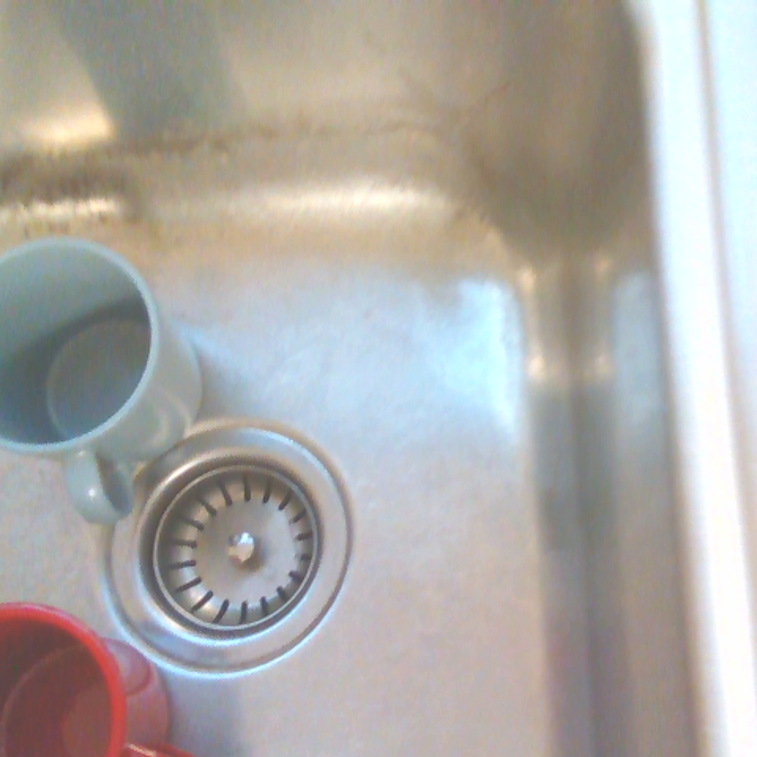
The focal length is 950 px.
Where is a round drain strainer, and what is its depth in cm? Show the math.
Position in the image: (237, 540)
Edges: (153, 548), (317, 548)
Size in pixels = 317 - 153 = 164 px
Actual size ≈ 7.9 cm
Distance from the camera = focal length * actual size / size in pixels = 950 * 7.9 / 164 = 45.8 cm
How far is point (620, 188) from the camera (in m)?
0.331
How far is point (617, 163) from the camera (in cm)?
33.4
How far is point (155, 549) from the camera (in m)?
0.461
